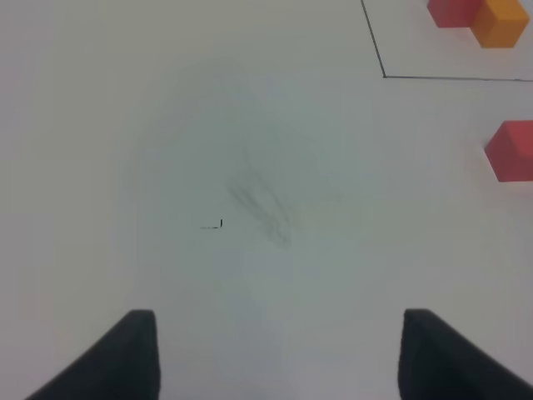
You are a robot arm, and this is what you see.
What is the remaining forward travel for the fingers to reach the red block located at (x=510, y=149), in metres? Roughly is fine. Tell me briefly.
0.34 m or so.
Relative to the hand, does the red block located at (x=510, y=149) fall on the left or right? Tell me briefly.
From what I can see, right.
